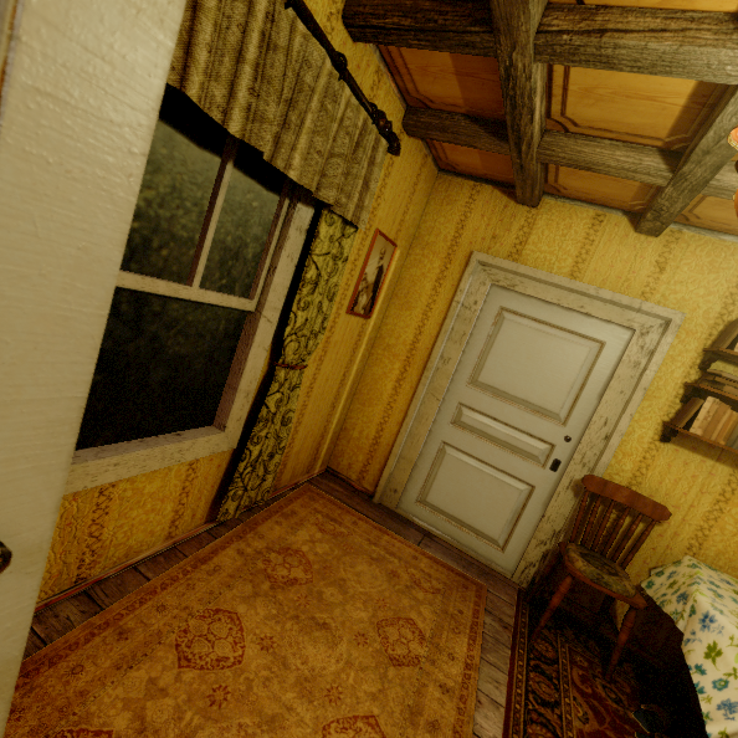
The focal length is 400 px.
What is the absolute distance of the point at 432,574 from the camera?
2.87 metres

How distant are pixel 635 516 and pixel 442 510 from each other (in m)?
1.43

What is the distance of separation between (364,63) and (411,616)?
310 centimetres

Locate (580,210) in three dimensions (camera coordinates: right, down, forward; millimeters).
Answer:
(1581, -1178, 2992)

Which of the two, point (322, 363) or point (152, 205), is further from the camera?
point (322, 363)

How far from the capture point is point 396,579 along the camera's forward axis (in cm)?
267

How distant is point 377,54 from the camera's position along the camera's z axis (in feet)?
6.99

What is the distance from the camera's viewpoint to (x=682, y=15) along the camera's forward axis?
4.36 feet

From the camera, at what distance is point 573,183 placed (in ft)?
9.09

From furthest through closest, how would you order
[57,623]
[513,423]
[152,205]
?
[513,423]
[57,623]
[152,205]

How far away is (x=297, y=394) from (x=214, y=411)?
1.74 ft

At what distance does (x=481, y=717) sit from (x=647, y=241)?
3.10 meters

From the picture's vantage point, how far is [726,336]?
2.51 meters

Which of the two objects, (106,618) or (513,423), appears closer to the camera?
(106,618)

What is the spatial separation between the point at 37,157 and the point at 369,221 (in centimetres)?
249

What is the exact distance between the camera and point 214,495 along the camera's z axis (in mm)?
2410

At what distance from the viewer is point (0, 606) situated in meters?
0.55

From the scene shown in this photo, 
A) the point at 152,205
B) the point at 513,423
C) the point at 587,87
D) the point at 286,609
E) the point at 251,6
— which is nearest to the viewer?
the point at 251,6

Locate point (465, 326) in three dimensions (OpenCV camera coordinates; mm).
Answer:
(804, -354, 3329)

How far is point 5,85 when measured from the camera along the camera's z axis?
14.4 inches

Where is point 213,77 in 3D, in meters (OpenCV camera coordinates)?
(-0.48, -0.90, 1.24)

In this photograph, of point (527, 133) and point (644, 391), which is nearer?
point (527, 133)

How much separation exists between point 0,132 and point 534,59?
1.90 metres
